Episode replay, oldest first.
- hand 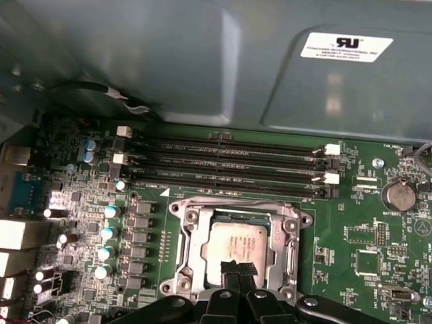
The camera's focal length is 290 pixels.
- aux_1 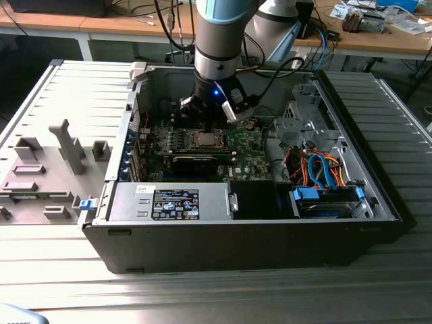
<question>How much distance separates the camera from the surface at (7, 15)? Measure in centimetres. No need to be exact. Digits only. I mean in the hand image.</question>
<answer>12</answer>
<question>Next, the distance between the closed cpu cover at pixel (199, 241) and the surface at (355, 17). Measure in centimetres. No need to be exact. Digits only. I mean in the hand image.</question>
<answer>16</answer>
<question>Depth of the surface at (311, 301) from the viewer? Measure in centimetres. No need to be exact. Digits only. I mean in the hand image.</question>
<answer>10</answer>
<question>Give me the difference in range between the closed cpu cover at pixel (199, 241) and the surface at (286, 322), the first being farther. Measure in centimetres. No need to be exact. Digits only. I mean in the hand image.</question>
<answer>11</answer>
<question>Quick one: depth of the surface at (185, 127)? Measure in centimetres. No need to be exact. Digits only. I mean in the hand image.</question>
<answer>22</answer>
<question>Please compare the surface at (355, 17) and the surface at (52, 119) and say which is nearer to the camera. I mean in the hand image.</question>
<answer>surface at (355, 17)</answer>
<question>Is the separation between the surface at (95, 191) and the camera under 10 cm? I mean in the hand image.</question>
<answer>no</answer>
